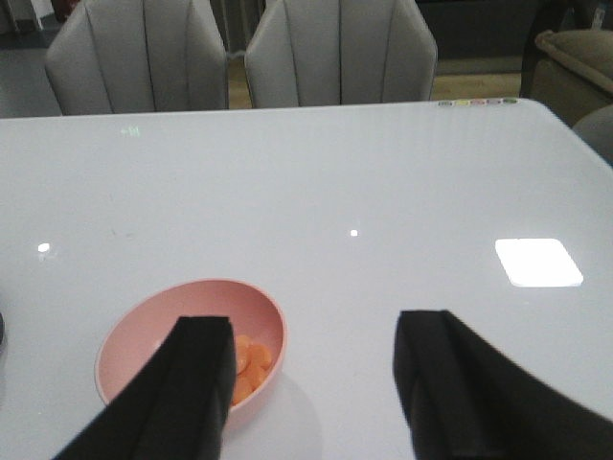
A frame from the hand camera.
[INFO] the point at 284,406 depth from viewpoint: 35.4 cm
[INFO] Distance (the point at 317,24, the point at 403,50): 22.7 cm
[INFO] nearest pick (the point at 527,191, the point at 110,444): the point at 110,444
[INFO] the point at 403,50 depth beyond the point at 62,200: 49.1 cm
